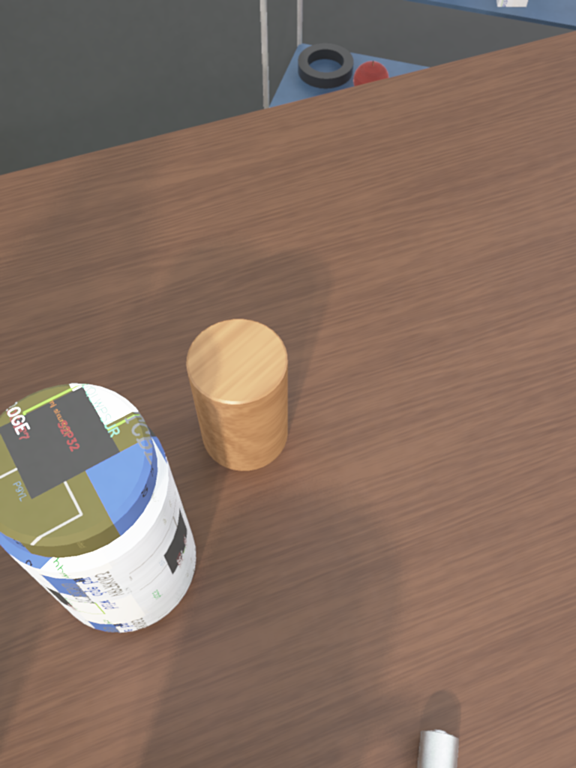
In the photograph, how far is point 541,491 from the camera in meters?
0.339

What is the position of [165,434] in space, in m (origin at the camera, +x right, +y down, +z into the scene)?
(-0.059, 0.024, 0.354)

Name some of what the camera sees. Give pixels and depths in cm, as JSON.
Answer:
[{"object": "cylinder", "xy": [240, 392], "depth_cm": 29.0}]

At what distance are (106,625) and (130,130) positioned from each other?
1.336 metres

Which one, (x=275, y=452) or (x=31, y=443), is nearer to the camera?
(x=31, y=443)

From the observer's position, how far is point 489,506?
1.099 feet

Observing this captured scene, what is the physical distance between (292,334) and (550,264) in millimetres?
151

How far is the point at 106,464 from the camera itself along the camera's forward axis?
8.87 inches

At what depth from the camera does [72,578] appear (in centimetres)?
23.4

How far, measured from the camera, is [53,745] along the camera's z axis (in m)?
0.285

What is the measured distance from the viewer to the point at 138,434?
0.231m

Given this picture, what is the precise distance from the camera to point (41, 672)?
0.299 metres

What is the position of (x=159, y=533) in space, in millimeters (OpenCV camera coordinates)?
(-43, 50, 246)

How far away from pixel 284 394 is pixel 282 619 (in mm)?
95

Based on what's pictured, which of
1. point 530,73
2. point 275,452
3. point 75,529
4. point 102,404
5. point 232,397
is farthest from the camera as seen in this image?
point 530,73

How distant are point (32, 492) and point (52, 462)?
0.035 ft

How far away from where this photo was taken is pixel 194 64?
5.138ft

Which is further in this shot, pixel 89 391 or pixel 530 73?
pixel 530 73
